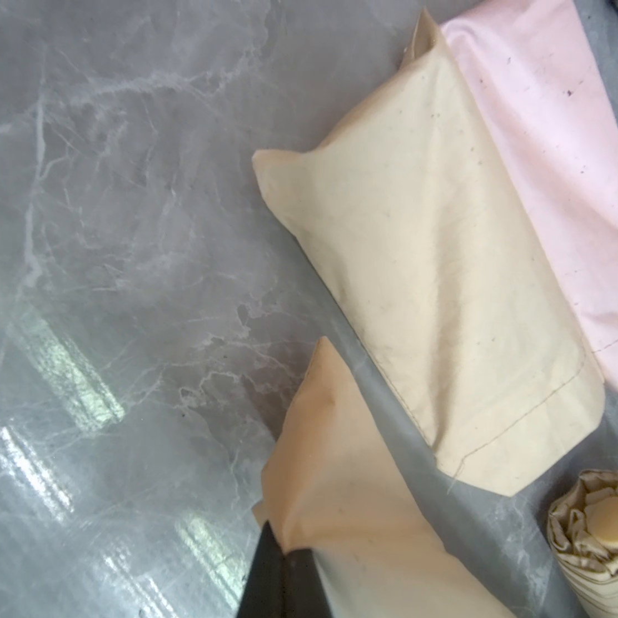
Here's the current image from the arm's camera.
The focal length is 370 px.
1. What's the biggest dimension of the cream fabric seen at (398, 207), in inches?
It comes to about 6.3 in.
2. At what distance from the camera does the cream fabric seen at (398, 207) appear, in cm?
About 12.9 cm.
